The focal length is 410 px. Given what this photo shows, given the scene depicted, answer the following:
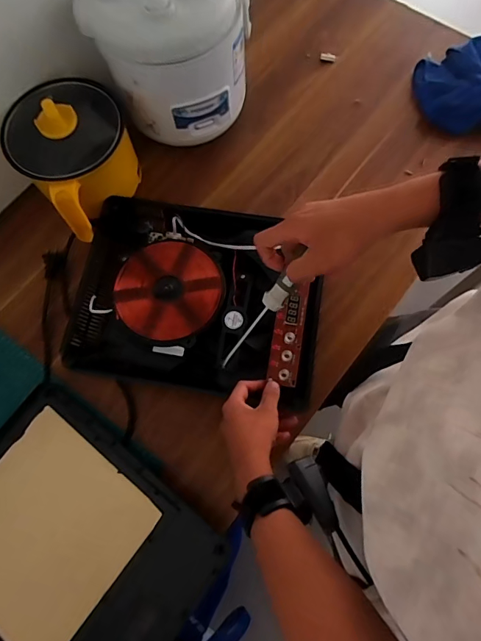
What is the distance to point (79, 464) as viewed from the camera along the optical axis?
0.615m

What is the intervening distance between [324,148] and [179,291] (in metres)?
0.358

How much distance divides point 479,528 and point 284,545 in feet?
0.571

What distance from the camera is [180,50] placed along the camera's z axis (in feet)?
1.743

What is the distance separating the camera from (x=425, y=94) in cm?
71.2

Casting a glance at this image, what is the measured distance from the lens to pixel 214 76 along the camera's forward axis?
0.589 meters

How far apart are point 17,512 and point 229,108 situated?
2.234 feet

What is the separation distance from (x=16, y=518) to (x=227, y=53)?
71.5cm

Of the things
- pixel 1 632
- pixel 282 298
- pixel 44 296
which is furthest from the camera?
pixel 44 296

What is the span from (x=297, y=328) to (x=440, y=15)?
1481 millimetres

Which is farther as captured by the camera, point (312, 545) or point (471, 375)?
point (312, 545)

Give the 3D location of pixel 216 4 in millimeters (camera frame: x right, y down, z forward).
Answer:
(-32, -423, 549)

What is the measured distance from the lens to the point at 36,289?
650mm

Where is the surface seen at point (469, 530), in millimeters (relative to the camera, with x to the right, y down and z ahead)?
(128, 118, 230)

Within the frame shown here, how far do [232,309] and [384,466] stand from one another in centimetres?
32.2

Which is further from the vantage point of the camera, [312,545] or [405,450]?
[312,545]

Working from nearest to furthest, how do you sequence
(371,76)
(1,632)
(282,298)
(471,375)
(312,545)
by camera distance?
(471,375) → (312,545) → (282,298) → (1,632) → (371,76)

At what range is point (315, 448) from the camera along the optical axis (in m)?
1.195

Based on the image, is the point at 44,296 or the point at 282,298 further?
the point at 44,296

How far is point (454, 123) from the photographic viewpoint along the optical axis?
69.0cm

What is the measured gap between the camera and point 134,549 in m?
0.507

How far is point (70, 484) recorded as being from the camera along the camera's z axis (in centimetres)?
60.1

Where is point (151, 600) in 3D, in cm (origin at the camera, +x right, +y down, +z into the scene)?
(-10.9, 34.1, 50.0)
